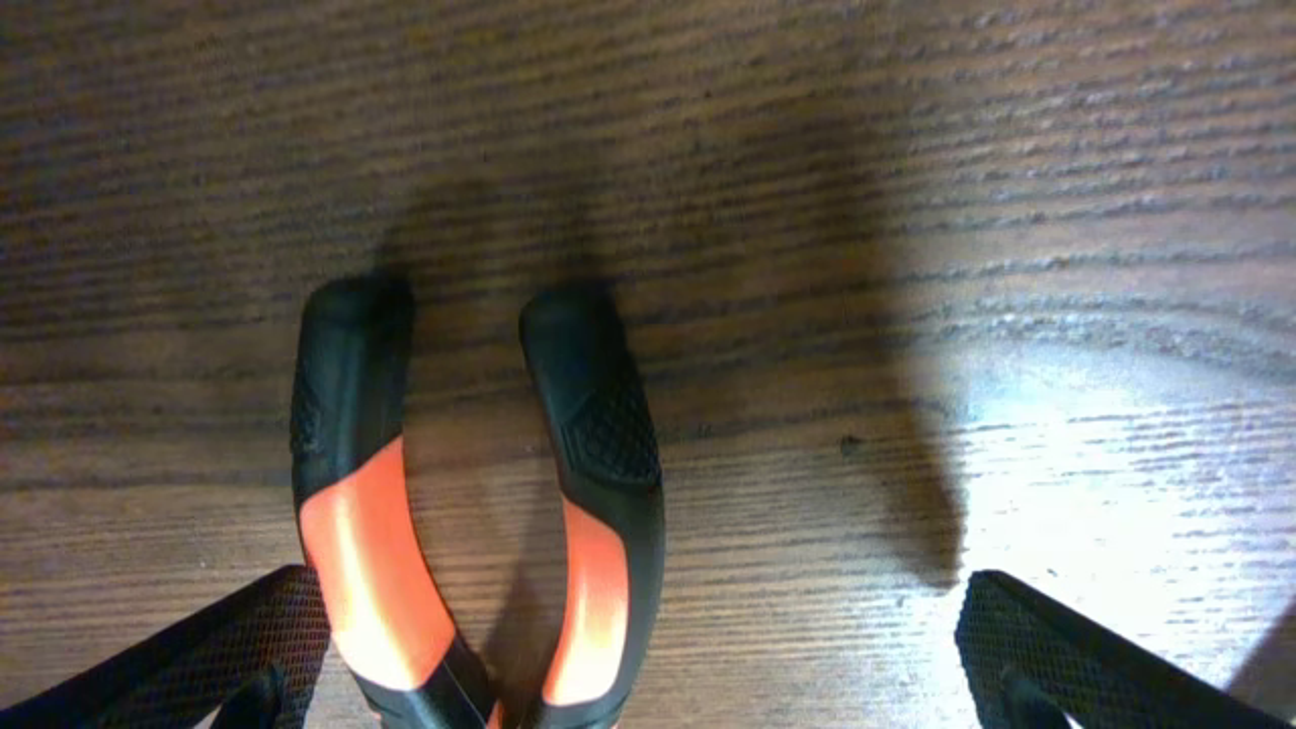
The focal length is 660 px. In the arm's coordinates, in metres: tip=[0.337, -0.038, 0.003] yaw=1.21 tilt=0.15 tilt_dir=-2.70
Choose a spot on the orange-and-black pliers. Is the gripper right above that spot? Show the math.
Orange-and-black pliers: pixel (416, 667)
Where the gripper would land: (640, 603)
Offset right in the picture ~ -0.035 m
Offset up in the picture ~ -0.015 m
Picture right, in the arm's axes = (cos(yaw), sin(yaw)) = (cos(1.21), sin(1.21)) = (0.353, 0.936)
Picture up, in the arm's axes = (-sin(yaw), cos(yaw)) = (-0.936, 0.353)
Move = offset right * picture right + offset up * picture up = -0.035 * (0.353, 0.936) + (-0.015) * (-0.936, 0.353) = (0.002, -0.038) m
Target = tip + move = (0.337, -0.038) + (0.002, -0.038) = (0.339, -0.076) m
Length of the move = sqrt(0.002**2 + (-0.038)**2) = 0.038 m
Lined up (within 0.02 m)? 0.038 >= 0.02, so no
